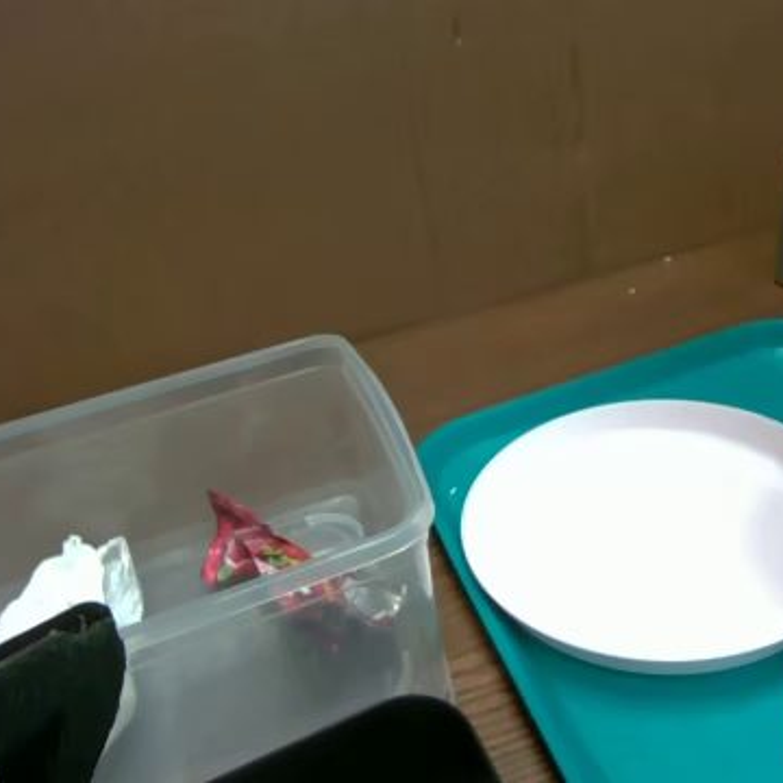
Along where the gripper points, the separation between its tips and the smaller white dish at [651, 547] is 0.200m.
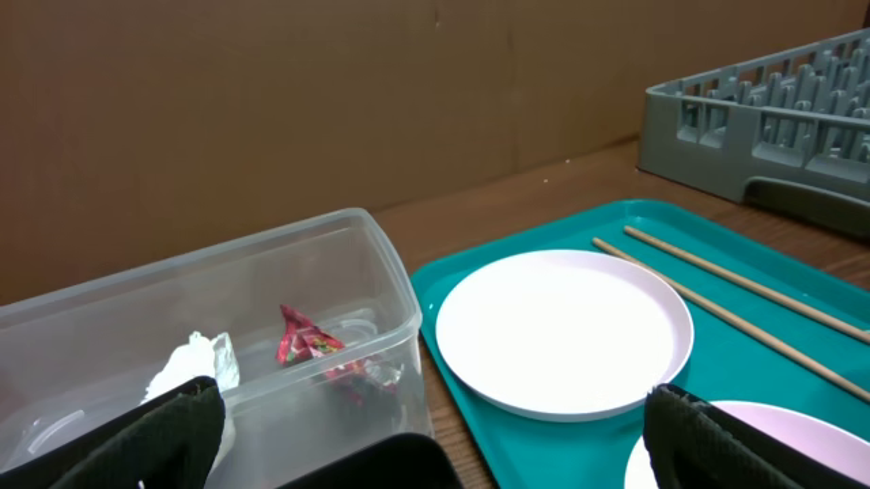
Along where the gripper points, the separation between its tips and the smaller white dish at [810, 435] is 0.071m.
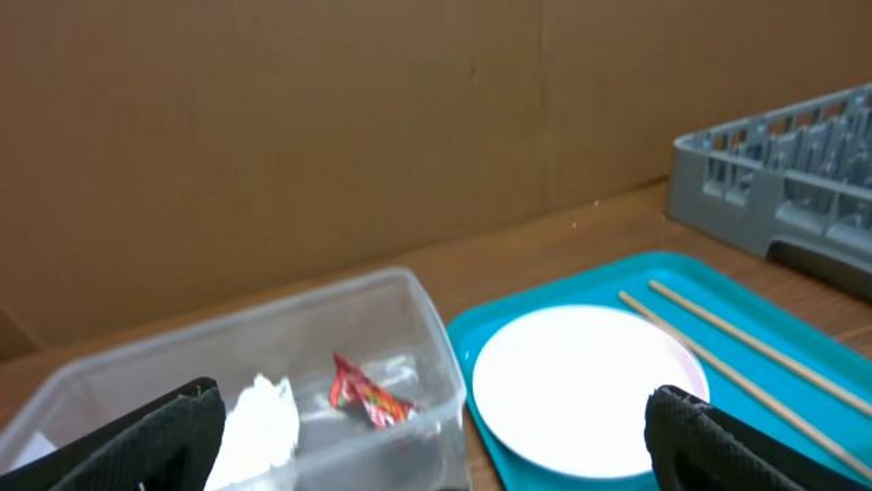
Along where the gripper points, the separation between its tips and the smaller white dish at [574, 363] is 0.247m.
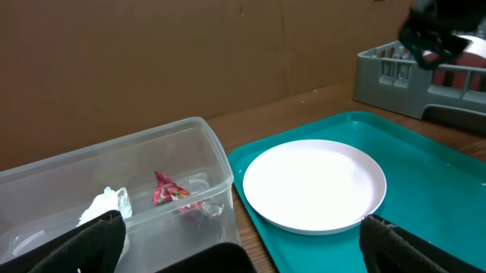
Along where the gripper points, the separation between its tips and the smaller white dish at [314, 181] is 0.216m.
